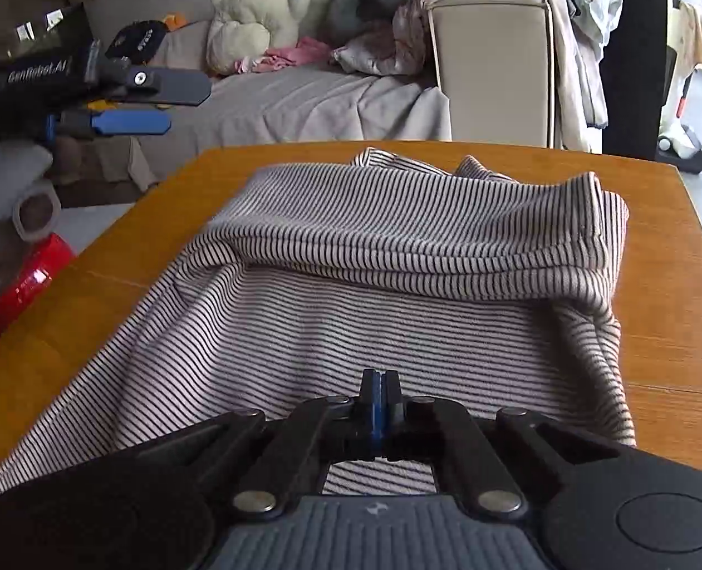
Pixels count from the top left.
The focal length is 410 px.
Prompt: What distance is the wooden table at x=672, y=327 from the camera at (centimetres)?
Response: 18.4 cm

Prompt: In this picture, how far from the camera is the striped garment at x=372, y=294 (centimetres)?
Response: 23.5 cm

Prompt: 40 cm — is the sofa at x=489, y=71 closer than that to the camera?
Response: No

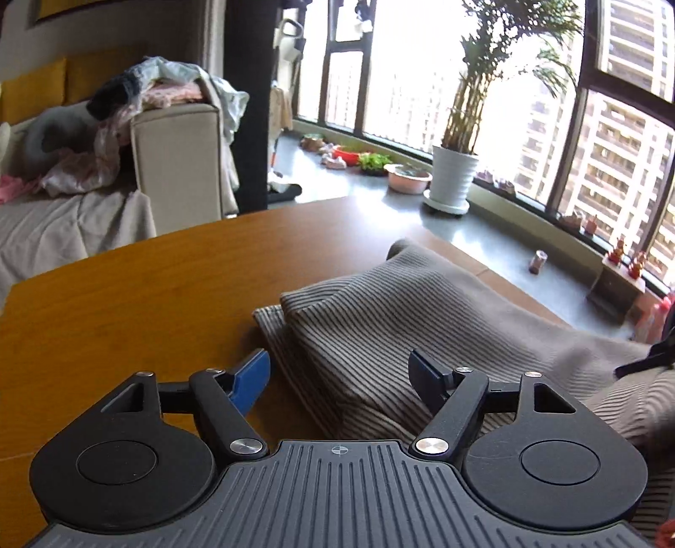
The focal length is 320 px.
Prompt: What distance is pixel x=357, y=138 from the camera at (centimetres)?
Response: 282.0 cm

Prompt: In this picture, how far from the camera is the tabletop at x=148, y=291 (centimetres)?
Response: 27.7 cm

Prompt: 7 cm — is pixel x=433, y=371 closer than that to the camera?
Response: No

